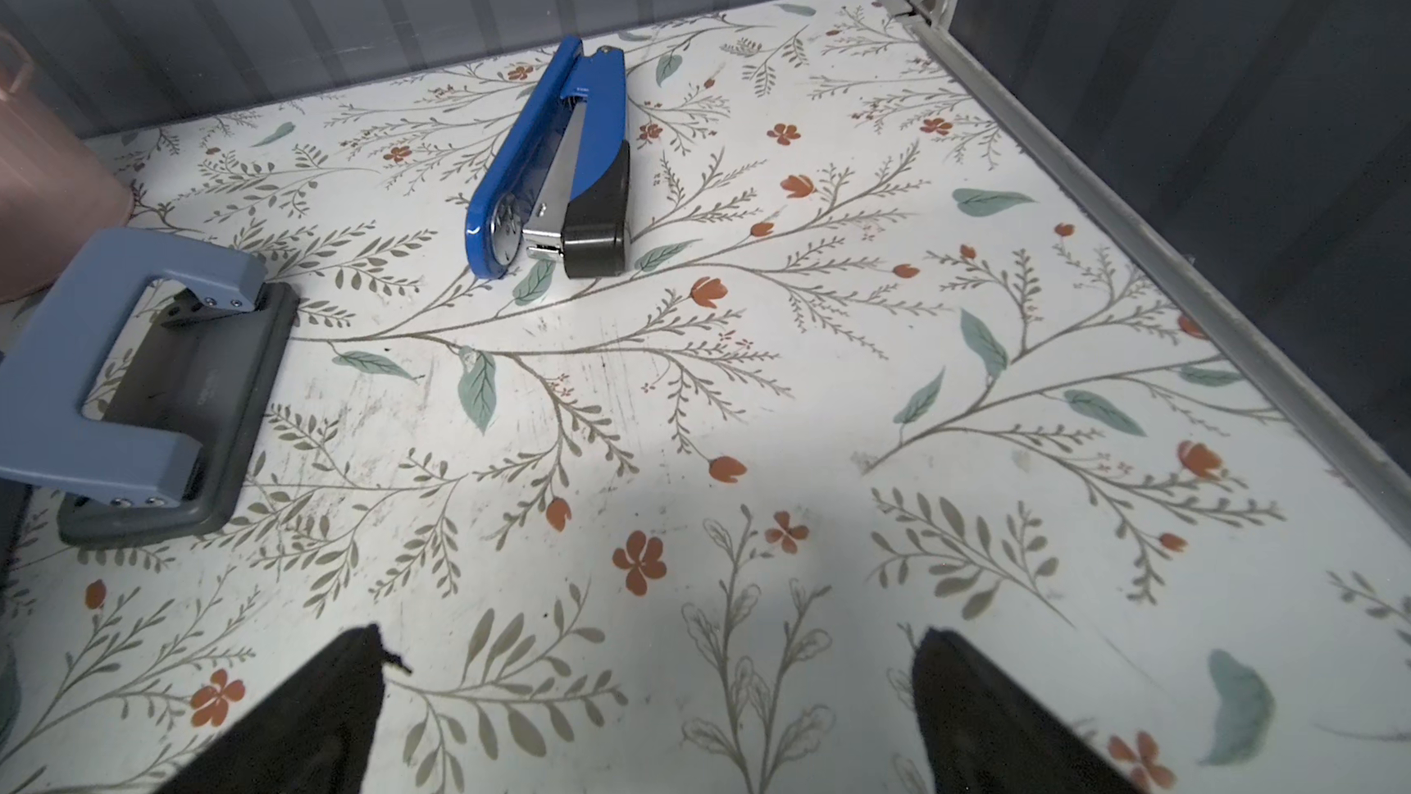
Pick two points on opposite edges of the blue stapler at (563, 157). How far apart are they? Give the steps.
Actual span: about 5.6 cm
Edges: (496, 157), (629, 157)
Span in the image = 629 - 496 = 133 px
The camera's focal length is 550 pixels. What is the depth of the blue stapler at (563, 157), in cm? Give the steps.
Distance from the camera = focal length * actual span / span in the image = 550 * 5.6 / 133 = 23.2 cm
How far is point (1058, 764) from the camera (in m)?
0.065
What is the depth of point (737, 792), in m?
0.135
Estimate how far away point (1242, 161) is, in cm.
24.3
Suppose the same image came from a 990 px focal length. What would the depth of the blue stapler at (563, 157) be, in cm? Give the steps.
Distance from the camera = focal length * actual span / span in the image = 990 * 5.6 / 133 = 41.7 cm
